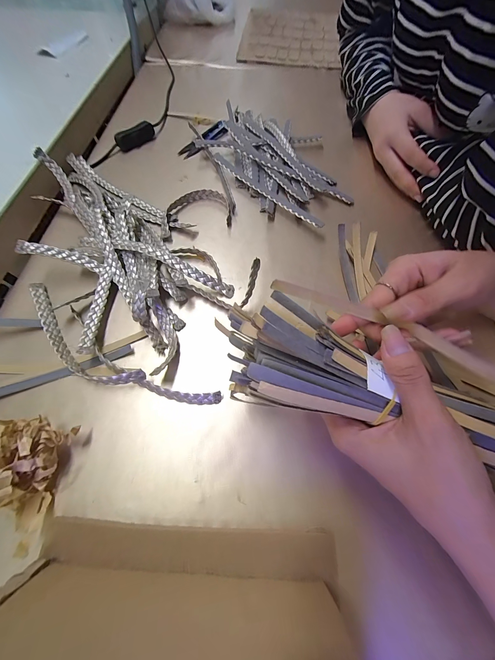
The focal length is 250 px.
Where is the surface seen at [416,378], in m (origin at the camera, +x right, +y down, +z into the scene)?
(0.096, 0.028, 0.144)

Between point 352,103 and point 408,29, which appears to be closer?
point 408,29

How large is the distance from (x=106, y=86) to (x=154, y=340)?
0.475 metres

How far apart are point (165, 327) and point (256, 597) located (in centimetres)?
21.5

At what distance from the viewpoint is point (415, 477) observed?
0.137 meters

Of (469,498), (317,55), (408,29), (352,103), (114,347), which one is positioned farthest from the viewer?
(317,55)

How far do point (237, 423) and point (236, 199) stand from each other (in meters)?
0.292

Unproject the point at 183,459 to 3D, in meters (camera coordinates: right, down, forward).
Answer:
(-0.054, 0.110, 0.215)

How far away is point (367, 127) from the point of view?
0.364 metres

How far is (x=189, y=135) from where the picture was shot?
39.5cm

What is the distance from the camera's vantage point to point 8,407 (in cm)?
22.7

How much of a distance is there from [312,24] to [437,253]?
768mm

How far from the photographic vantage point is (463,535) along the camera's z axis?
12.3cm

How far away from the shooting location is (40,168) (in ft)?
1.070

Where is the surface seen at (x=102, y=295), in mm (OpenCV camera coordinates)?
(-151, -35, 265)

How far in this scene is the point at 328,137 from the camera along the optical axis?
1.331 feet

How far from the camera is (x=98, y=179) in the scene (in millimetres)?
353

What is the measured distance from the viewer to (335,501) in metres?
0.203

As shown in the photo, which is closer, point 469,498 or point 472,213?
point 469,498

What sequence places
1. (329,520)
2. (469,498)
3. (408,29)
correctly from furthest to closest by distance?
(408,29)
(329,520)
(469,498)

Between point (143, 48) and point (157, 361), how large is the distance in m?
0.687

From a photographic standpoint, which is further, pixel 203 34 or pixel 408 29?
pixel 203 34

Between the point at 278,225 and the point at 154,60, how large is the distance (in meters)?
0.490
